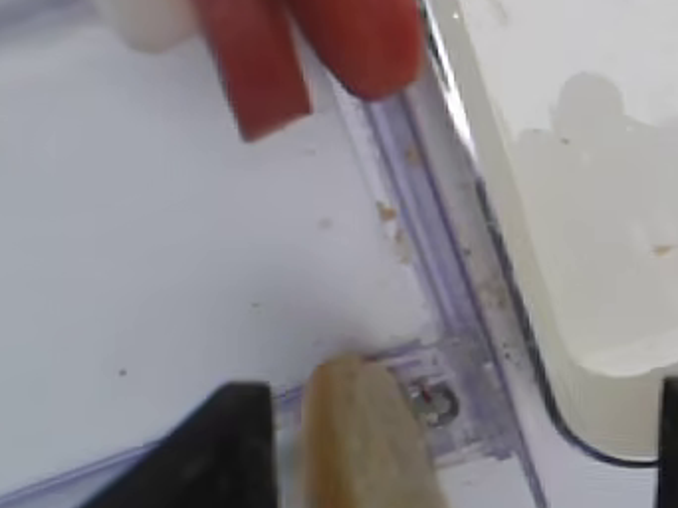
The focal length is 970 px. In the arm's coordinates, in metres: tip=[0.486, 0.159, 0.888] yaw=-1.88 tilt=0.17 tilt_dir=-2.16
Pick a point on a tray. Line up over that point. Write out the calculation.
Tray: pixel (659, 173)
Going straight down, the gripper lands at: (379, 146)
Error right in the image ≈ 0.068 m
Error up in the image ≈ -0.011 m
Image right, in the arm's axes = (cos(yaw), sin(yaw)) = (cos(-1.88), sin(-1.88)) = (-0.304, -0.953)
Image up, in the arm's axes = (-sin(yaw), cos(yaw)) = (0.953, -0.304)
Move = error right × image right + error up × image up = 0.068 × (-0.304, -0.953) + (-0.011) × (0.953, -0.304) = (-0.031, -0.061) m
Goal = tip + move = (0.486, 0.159) + (-0.031, -0.061) = (0.455, 0.098) m
Length of the move = √((-0.031)² + (-0.061)²) = 0.068 m
Lined up to begin with (within 0.02 m)? 0.068 ≥ 0.02, so no
